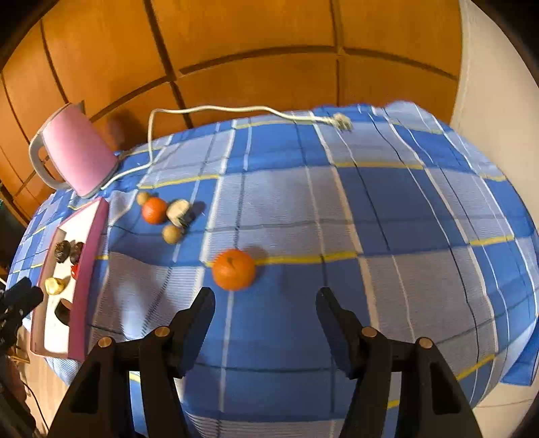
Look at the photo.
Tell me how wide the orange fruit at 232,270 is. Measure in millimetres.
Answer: approximately 40 mm
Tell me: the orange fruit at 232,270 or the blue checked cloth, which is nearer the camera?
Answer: the orange fruit
